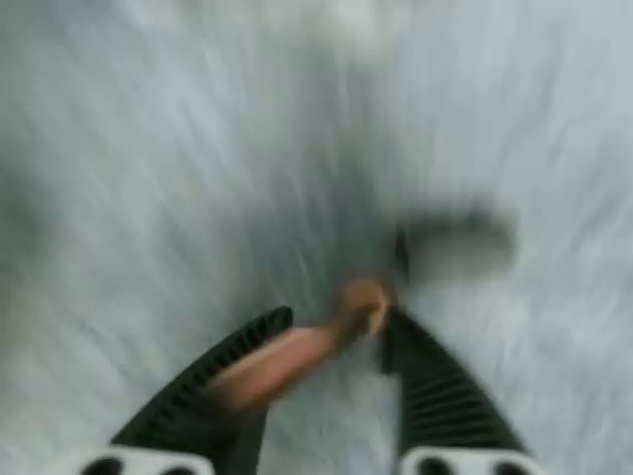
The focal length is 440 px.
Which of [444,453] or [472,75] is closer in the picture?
[444,453]

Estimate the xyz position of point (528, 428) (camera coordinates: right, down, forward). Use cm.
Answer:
(5.9, 5.6, 13.1)

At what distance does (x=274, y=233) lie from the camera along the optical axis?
144mm

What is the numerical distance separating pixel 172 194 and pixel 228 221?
0.02m

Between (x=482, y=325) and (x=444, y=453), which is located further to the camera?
(x=482, y=325)

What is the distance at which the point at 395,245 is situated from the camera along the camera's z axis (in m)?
0.14

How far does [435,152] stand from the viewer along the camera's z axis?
15.0cm

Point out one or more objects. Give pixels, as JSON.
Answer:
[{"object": "copper-coloured bolt", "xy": [288, 362]}]

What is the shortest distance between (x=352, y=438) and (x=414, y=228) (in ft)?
0.22

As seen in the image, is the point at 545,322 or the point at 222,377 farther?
the point at 545,322

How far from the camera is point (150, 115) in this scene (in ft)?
0.50

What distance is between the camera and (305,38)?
0.16 m

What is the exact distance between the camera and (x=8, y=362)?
0.445 ft

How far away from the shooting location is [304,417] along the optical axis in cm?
13.2

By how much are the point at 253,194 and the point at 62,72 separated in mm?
82

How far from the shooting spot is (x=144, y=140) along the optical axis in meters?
0.15

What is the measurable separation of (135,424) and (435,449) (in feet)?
0.18

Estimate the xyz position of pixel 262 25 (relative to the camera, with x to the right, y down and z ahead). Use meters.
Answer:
(-0.024, -0.076, 0.160)
